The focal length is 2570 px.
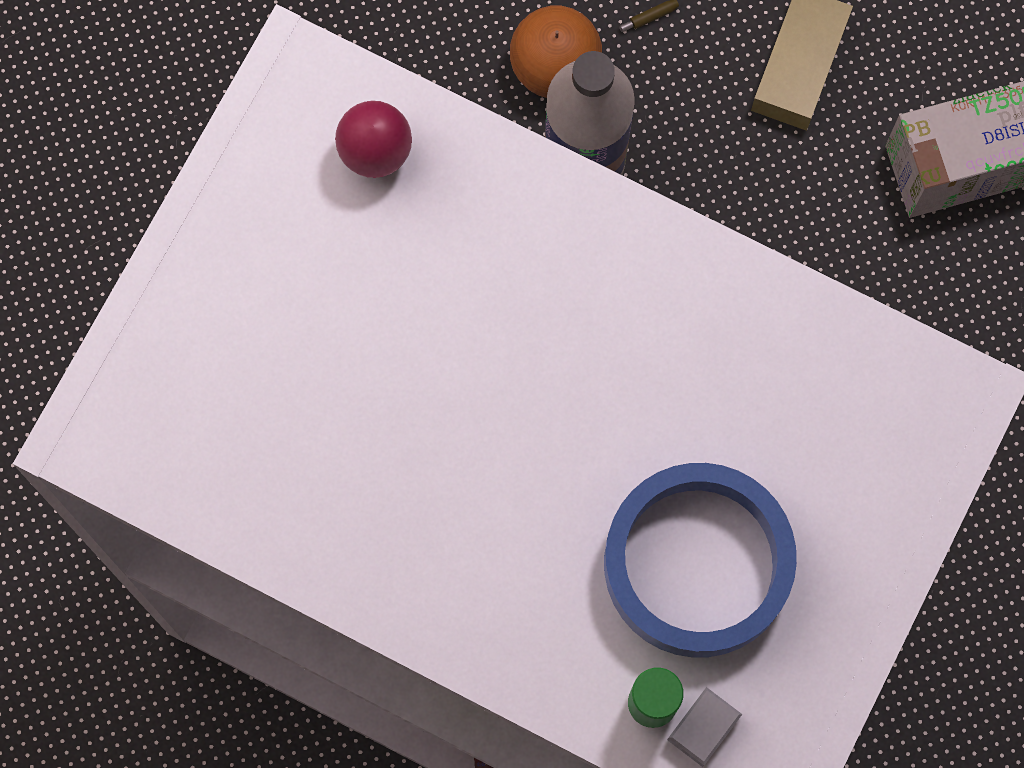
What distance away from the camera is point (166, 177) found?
2.017 metres

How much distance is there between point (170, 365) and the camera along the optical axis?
132.8cm

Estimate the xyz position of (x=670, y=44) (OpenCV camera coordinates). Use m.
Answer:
(0.126, -0.270, 2.045)

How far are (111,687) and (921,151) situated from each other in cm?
73.1

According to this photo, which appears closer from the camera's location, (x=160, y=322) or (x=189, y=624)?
(x=160, y=322)

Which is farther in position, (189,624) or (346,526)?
(189,624)

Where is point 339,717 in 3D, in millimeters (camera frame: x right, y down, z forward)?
(-128, 247, 1905)

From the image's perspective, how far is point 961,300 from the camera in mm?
1997

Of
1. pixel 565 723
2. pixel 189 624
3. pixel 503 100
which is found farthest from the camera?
pixel 503 100

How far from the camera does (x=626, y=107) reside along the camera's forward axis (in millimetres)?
1876

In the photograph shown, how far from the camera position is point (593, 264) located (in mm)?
1341

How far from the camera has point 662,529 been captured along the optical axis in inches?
51.54

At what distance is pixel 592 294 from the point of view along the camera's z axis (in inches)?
52.67

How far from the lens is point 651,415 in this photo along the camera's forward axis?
1.323m

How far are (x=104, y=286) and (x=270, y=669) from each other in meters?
0.329

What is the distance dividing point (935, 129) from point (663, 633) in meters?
0.787

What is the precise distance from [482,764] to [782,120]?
56.6 cm
